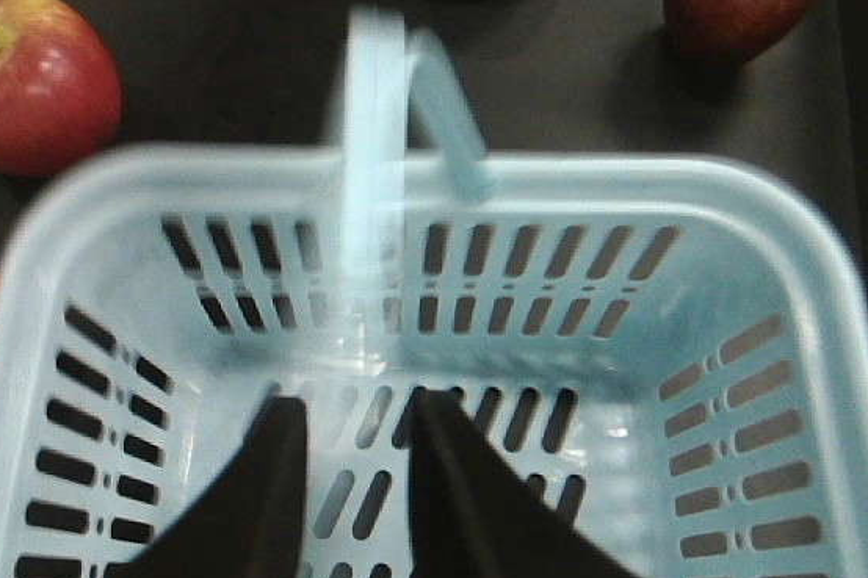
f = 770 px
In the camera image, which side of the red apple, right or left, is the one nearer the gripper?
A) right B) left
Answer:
A
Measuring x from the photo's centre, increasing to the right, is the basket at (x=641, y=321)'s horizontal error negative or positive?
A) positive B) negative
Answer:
A
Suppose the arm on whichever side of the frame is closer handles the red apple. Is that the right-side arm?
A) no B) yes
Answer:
A
